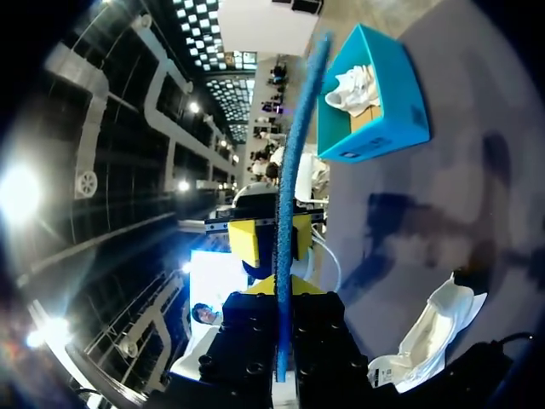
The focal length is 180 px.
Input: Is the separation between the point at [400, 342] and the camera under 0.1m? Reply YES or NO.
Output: NO
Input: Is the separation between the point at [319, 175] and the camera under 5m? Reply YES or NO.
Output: YES
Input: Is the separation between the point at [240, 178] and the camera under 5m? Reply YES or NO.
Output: NO
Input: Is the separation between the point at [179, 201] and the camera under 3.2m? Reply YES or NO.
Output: NO
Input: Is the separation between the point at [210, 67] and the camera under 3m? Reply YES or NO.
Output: NO
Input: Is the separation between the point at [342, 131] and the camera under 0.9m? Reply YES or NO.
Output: YES
